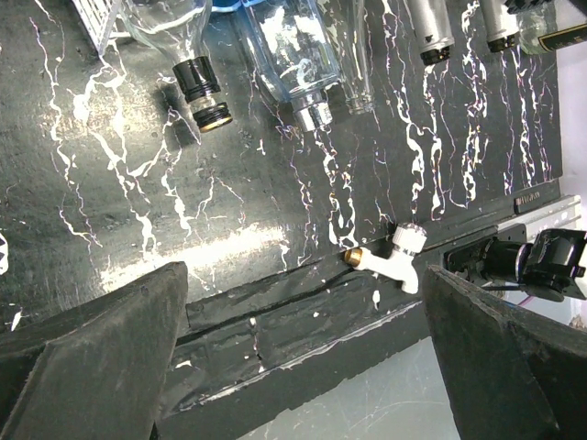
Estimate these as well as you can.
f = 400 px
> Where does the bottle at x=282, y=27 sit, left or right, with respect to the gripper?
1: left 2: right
1
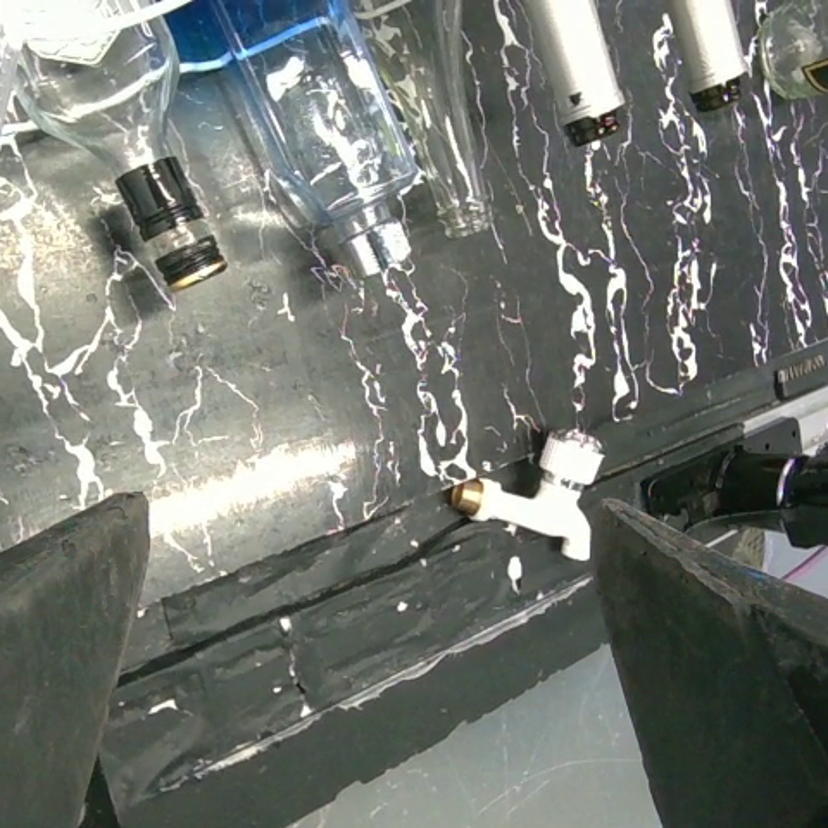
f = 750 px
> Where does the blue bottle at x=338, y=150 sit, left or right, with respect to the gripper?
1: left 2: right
1
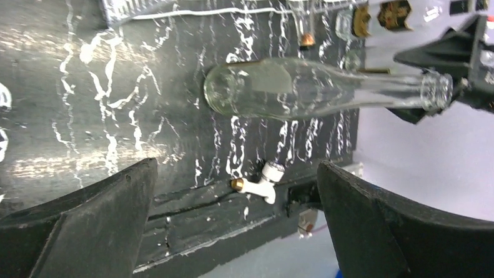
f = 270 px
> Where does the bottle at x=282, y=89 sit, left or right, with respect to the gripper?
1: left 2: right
2
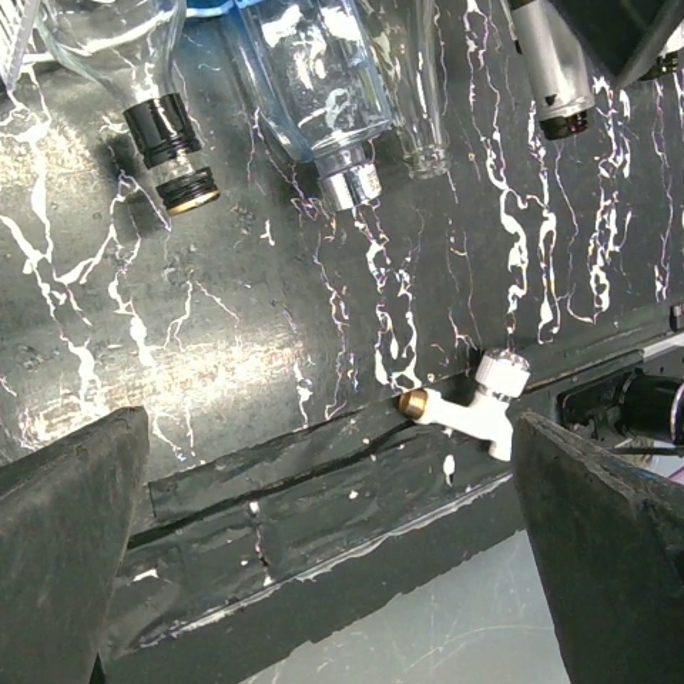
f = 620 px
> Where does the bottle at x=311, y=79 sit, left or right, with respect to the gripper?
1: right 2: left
2
